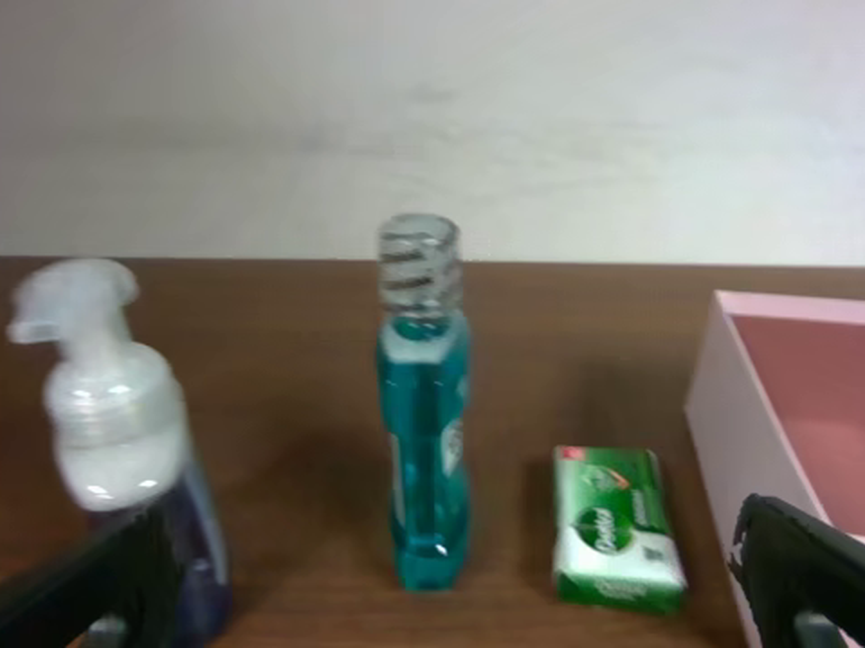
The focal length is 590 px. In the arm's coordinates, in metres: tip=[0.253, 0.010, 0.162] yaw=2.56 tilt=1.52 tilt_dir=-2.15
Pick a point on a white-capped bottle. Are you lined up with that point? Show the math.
White-capped bottle: pixel (125, 450)
Going straight down, the gripper lands: below the image
Error right in the image ≈ -0.121 m
Error up in the image ≈ 0.093 m
Image right, in the arm's axes = (cos(yaw), sin(yaw)) = (cos(2.56), sin(2.56)) = (-0.836, 0.549)
Image up, in the arm's axes = (-sin(yaw), cos(yaw)) = (-0.549, -0.836)
Move = error right * image right + error up * image up = -0.121 * (-0.836, 0.549) + 0.093 * (-0.549, -0.836) = (0.050, -0.144) m
Goal = tip + move = (0.253, 0.010) + (0.050, -0.144) = (0.303, -0.134) m
Distance to move = sqrt(0.050^2 + (-0.144)^2) = 0.152 m
Lined up (within 0.02 m)? 0.152 >= 0.02, so no
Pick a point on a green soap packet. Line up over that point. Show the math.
Green soap packet: pixel (617, 567)
Going straight down, the gripper lands: below the image
Error right in the image ≈ 0.071 m
Error up in the image ≈ 0.114 m
Image right, in the arm's axes = (cos(yaw), sin(yaw)) = (cos(2.56), sin(2.56)) = (-0.836, 0.549)
Image up, in the arm's axes = (-sin(yaw), cos(yaw)) = (-0.549, -0.836)
Move = error right * image right + error up * image up = 0.071 * (-0.836, 0.549) + 0.114 * (-0.549, -0.836) = (-0.122, -0.056) m
Goal = tip + move = (0.253, 0.010) + (-0.122, -0.056) = (0.131, -0.046) m
Distance to move = sqrt((-0.122)^2 + (-0.056)^2) = 0.134 m
Lined up already (within 0.02 m)? 0.134 >= 0.02, so no
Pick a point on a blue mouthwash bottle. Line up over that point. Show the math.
Blue mouthwash bottle: pixel (424, 335)
Going straight down, the gripper lands: below the image
Error right in the image ≈ -0.015 m
Error up in the image ≈ 0.125 m
Image right, in the arm's axes = (cos(yaw), sin(yaw)) = (cos(2.56), sin(2.56)) = (-0.836, 0.549)
Image up, in the arm's axes = (-sin(yaw), cos(yaw)) = (-0.549, -0.836)
Move = error right * image right + error up * image up = -0.015 * (-0.836, 0.549) + 0.125 * (-0.549, -0.836) = (-0.056, -0.113) m
Goal = tip + move = (0.253, 0.010) + (-0.056, -0.113) = (0.197, -0.103) m
Distance to move = sqrt((-0.056)^2 + (-0.113)^2) = 0.126 m
Lined up already (within 0.02 m)? 0.126 >= 0.02, so no
